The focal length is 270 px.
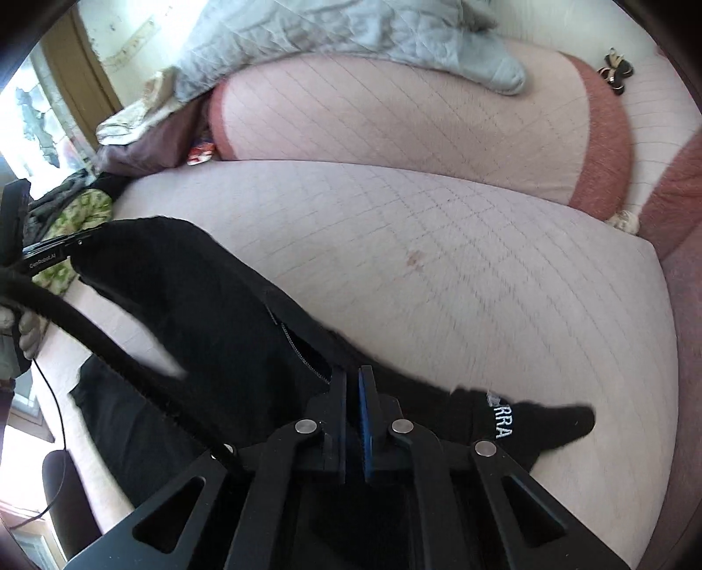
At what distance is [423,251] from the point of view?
26.4 centimetres

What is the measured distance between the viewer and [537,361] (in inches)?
7.32

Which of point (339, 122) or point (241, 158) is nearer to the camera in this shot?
point (339, 122)

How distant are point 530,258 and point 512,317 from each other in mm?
81

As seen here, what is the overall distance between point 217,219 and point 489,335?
14.97 inches

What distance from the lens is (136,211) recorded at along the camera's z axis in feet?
1.470

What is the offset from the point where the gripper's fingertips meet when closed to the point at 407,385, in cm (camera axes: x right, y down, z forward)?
(4.6, 2.8, 6.8)

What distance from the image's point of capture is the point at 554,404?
16.5 centimetres

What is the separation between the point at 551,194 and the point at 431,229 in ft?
0.670

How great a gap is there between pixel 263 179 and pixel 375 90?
225 millimetres

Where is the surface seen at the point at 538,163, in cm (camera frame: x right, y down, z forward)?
(25.1, -18.2, 25.1)

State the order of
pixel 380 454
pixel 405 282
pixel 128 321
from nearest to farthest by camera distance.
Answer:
1. pixel 380 454
2. pixel 405 282
3. pixel 128 321

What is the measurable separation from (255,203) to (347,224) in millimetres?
153

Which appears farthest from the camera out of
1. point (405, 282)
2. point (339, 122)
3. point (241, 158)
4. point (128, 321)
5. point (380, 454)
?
point (241, 158)

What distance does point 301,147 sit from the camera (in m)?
0.398

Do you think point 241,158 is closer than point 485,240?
No

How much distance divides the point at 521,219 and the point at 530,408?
0.738 feet

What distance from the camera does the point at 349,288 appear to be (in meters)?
0.257

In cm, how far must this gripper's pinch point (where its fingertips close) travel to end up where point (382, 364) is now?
9.0

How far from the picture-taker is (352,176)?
35.5 cm

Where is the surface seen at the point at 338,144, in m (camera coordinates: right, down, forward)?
(-0.013, -0.246, 0.369)

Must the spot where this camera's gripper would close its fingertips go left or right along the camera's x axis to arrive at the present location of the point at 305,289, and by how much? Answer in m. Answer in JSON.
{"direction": "left", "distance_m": 0.042}

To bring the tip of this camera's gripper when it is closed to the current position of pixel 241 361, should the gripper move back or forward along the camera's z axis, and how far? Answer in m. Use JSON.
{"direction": "forward", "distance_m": 0.082}

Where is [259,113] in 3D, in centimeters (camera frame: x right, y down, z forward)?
(-15.5, -33.2, 37.2)

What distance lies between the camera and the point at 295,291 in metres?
0.266

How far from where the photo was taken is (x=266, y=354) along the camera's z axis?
209mm

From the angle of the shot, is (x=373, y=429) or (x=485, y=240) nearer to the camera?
(x=373, y=429)
